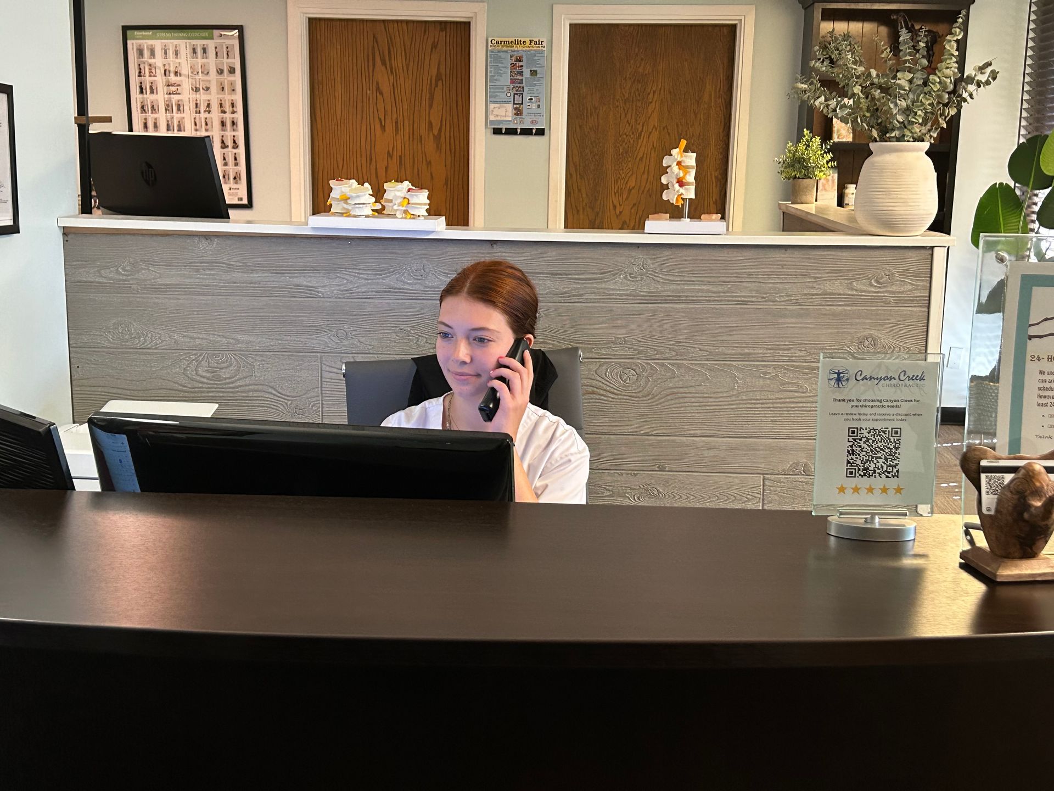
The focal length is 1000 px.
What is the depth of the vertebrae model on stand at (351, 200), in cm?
269.9
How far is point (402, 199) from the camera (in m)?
2.727
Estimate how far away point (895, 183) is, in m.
2.680
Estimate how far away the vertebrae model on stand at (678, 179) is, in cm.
282.8
